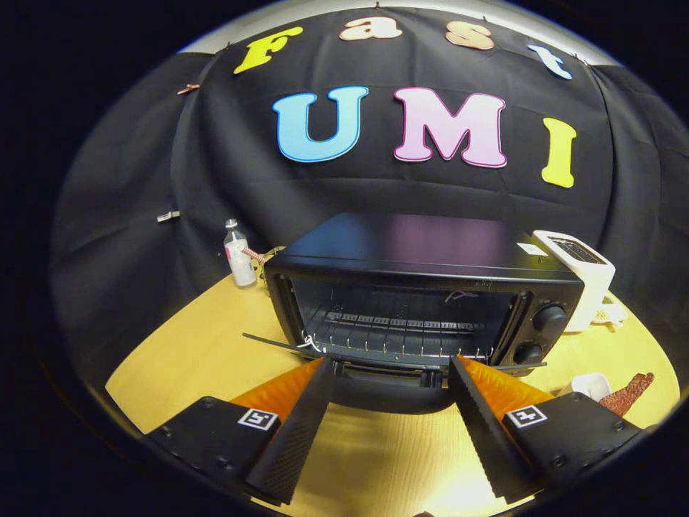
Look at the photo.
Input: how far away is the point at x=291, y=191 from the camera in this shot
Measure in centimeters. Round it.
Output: 73 cm or so.
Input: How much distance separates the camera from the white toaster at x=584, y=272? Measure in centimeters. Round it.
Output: 21 cm, roughly.
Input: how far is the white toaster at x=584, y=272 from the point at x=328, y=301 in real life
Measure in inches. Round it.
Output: 16 in
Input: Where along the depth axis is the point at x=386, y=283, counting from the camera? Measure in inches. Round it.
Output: Depth: 8 in.
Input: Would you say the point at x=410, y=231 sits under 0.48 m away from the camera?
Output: Yes.
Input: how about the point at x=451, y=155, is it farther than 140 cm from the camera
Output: No.
